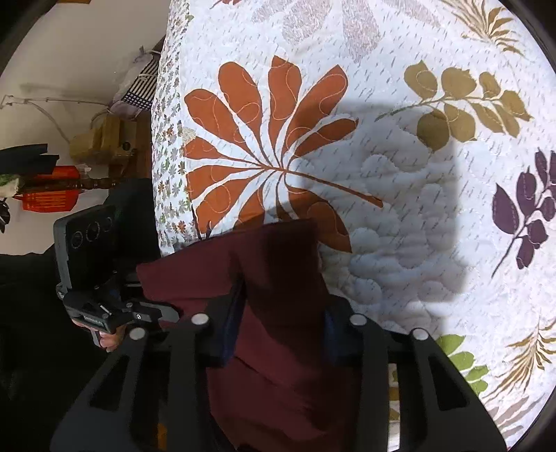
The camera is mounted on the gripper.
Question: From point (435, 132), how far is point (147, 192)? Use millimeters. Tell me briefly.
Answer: I get 354 mm.

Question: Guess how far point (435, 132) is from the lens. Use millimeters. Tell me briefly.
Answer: Roughly 83 mm.

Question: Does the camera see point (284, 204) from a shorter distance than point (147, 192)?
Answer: Yes

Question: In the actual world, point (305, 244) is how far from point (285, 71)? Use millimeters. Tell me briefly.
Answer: Somewhere around 118 mm.

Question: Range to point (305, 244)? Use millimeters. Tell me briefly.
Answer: The camera is 114 mm from point (305, 244).

